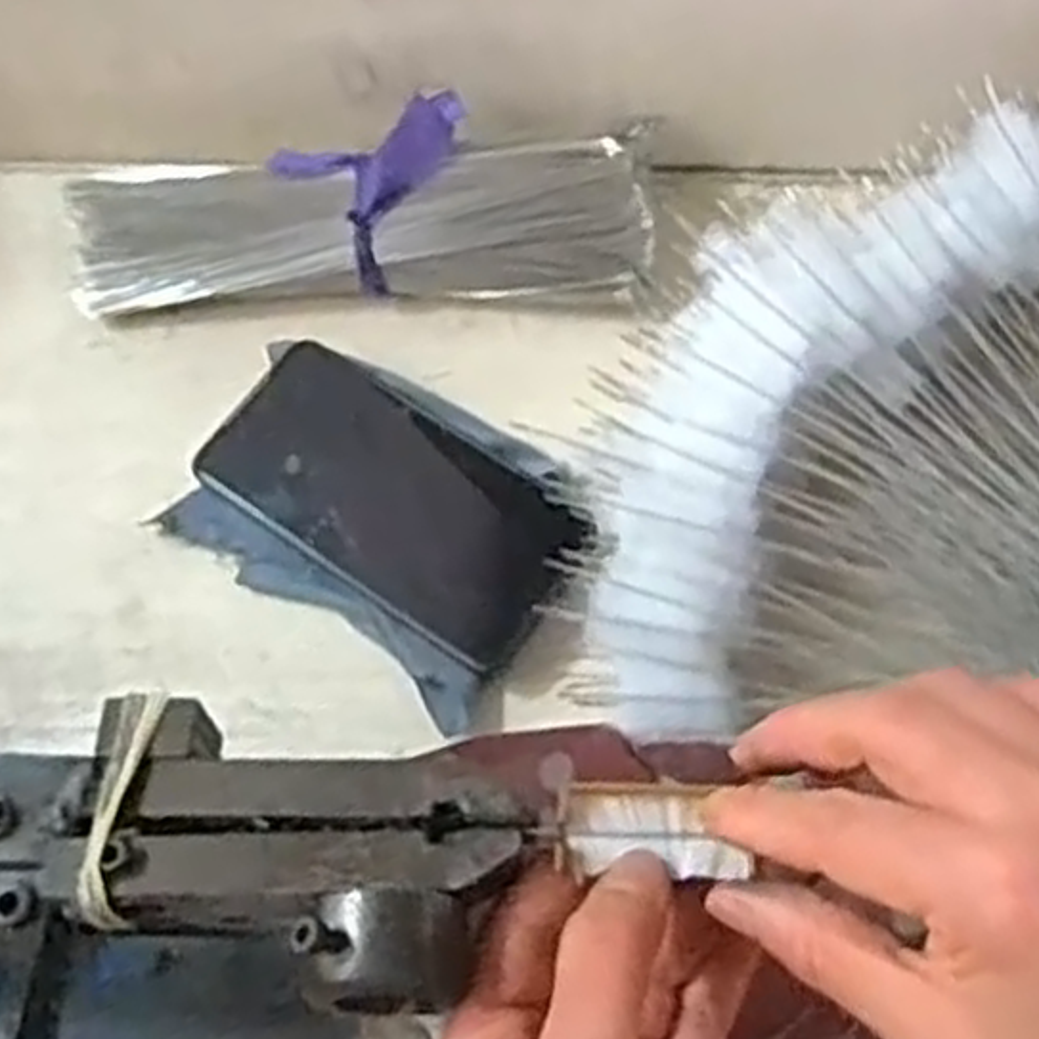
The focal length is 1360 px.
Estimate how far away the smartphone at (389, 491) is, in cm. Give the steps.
Opposite edges: (242, 400), (547, 607)
True size parallel to the image plane ≈ 15.1 cm
Size in the image = √((547 - 242)² + (607 - 400)²) = 369 px
Depth = focal length × true size / size in the image = 1360 × 15.1 / 369 = 55.7 cm
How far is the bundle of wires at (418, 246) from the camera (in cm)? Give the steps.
Opposite edges: (77, 265), (655, 216)
True size parallel to the image plane ≈ 26.4 cm
Size in the image = √((655 - 77)² + (265 - 216)²) = 580 px
Depth = focal length × true size / size in the image = 1360 × 26.4 / 580 = 61.9 cm
